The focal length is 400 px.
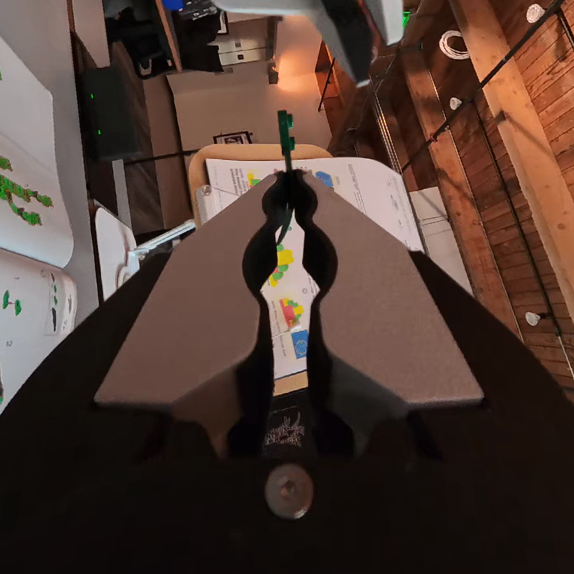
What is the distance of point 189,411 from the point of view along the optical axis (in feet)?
0.230

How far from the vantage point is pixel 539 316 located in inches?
144.39

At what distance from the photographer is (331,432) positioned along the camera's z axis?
41.1cm

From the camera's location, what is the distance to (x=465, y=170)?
4353 mm

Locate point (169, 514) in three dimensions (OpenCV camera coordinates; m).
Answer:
(-0.014, 0.025, 0.055)

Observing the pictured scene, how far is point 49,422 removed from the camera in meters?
0.068

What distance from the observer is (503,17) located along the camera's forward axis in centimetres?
307.5

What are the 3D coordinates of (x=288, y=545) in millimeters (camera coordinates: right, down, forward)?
(0, 28, 53)

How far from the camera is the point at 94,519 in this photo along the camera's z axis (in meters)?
0.055

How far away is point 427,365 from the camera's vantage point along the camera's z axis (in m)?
0.073

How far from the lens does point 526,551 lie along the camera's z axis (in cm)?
5.1
